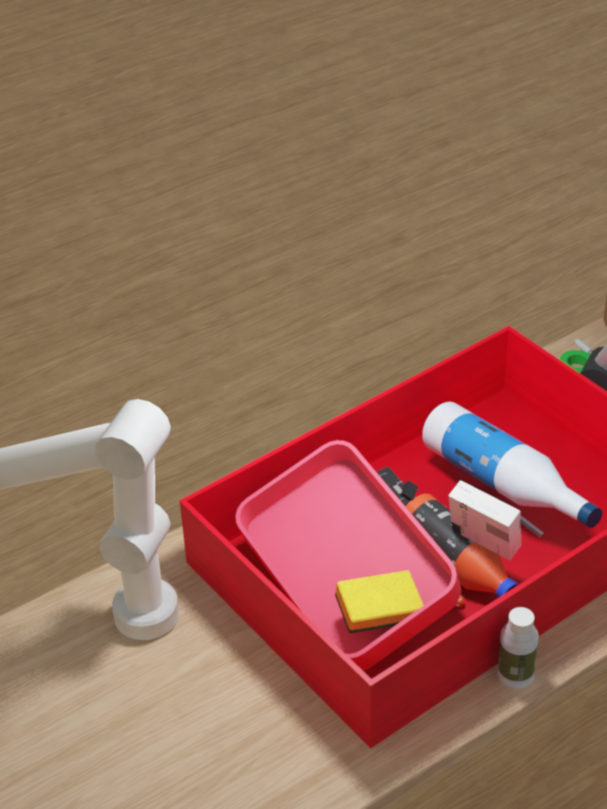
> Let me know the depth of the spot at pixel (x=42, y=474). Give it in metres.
1.82 meters
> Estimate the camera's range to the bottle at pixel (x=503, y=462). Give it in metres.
2.03 meters
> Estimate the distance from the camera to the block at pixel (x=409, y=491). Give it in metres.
2.04 meters
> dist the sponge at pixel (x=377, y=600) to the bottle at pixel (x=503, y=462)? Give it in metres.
0.28 meters
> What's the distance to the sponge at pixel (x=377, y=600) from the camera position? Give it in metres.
1.89 meters
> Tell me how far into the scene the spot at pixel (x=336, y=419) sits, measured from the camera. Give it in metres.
2.10 meters
